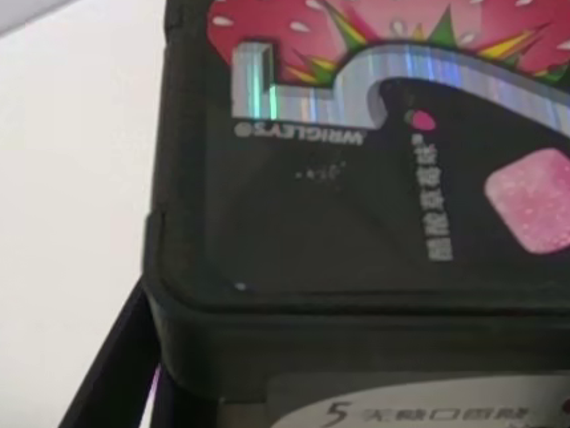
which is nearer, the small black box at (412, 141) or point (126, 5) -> small black box at (412, 141)
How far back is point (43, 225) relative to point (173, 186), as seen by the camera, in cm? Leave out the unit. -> 21.0
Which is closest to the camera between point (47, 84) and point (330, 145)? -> point (330, 145)
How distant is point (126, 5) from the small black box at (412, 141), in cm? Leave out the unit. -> 29.4
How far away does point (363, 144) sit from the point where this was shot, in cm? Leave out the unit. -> 9.3
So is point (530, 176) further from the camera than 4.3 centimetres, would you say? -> Yes.
